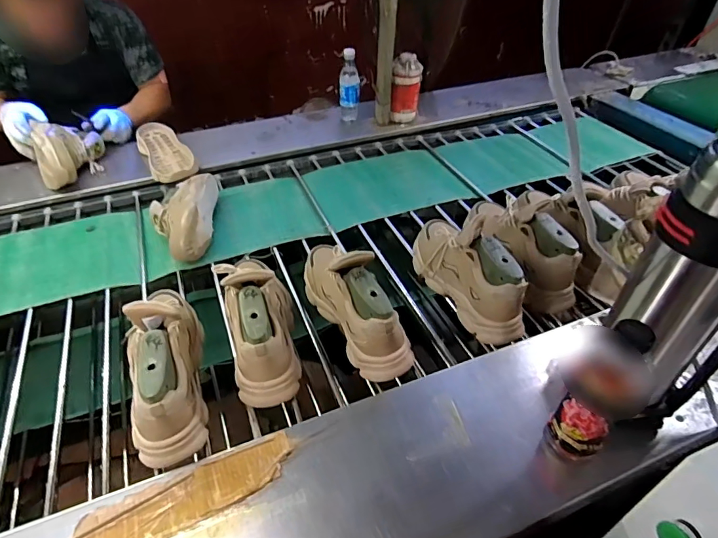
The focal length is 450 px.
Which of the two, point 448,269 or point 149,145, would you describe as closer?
point 448,269

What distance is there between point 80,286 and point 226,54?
6.622ft

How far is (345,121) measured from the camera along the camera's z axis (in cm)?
145.3

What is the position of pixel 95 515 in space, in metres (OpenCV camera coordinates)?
(-0.332, 0.310, 0.555)

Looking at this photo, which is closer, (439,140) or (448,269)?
(448,269)

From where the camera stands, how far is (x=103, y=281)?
36.91 inches

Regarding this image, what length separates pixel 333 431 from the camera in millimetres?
640

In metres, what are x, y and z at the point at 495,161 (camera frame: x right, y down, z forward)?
(0.413, -0.326, 1.369)

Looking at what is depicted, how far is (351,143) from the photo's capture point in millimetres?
1382

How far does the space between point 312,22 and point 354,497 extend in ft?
8.565

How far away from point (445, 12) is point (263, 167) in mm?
963

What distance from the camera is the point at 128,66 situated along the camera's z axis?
142.0 cm

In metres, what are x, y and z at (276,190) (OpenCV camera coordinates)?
(-0.222, -0.212, 1.196)

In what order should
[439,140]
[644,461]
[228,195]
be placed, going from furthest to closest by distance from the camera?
[439,140]
[228,195]
[644,461]

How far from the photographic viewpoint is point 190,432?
25.36 inches

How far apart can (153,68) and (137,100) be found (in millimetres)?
127

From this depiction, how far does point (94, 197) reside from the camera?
45.51 inches

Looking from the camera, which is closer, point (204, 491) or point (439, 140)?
point (204, 491)

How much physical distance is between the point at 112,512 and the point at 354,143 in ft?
3.657

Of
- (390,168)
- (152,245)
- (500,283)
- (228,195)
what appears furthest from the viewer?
(390,168)

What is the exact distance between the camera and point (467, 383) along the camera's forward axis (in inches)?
27.81

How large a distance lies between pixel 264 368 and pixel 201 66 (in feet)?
7.571

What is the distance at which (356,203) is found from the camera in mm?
1155
